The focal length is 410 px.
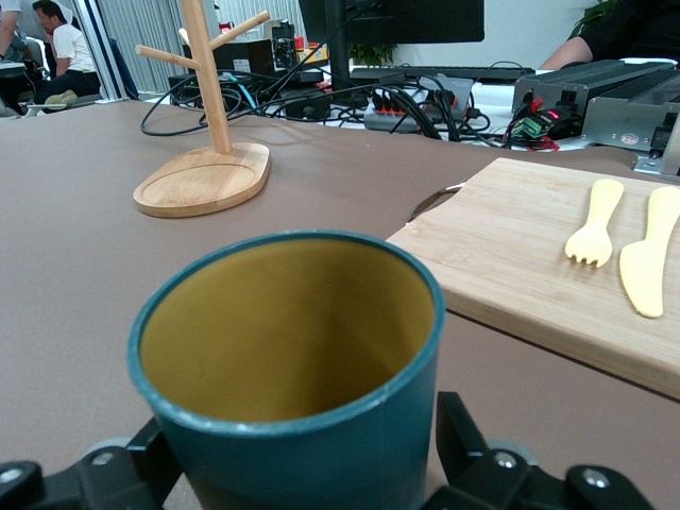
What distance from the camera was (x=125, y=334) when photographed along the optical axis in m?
0.25

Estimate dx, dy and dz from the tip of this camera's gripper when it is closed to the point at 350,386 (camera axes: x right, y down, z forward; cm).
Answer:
(1.3, -0.9, 1.0)

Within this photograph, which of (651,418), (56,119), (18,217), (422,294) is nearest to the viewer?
(422,294)

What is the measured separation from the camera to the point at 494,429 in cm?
18.0

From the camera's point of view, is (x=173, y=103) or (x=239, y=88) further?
(x=173, y=103)

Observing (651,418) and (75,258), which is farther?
(75,258)

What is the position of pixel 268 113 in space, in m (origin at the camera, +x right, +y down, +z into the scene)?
(-0.144, -0.280, 0.787)

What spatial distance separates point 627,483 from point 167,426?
10.5 cm

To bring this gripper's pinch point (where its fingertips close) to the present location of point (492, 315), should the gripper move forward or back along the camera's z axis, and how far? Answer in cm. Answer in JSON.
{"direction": "forward", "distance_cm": 6.8}

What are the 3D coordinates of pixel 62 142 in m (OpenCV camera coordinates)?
(-0.481, -0.200, 0.698)

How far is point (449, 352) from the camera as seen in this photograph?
0.22 m

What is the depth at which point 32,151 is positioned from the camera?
66.2cm

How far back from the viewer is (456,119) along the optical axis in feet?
2.02

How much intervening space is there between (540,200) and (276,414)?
0.28m

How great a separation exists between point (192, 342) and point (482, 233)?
22.7cm

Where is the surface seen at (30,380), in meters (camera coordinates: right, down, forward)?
(-0.172, 0.067, 0.224)

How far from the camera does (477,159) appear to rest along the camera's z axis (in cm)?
47.6

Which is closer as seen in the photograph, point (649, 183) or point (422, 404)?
point (422, 404)

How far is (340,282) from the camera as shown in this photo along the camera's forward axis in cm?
14.8

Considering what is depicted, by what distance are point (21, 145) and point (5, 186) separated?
0.25 m

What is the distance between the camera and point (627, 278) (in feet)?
0.77

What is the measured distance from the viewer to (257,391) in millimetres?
167

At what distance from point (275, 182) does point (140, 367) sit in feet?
1.26

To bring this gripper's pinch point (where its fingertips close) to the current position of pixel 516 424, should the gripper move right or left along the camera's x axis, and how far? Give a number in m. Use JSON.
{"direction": "right", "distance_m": 0.087}

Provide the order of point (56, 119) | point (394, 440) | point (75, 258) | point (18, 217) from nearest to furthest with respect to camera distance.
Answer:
1. point (394, 440)
2. point (75, 258)
3. point (18, 217)
4. point (56, 119)

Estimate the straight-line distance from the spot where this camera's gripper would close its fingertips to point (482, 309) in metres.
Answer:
0.12

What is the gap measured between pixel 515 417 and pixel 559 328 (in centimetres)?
5.5
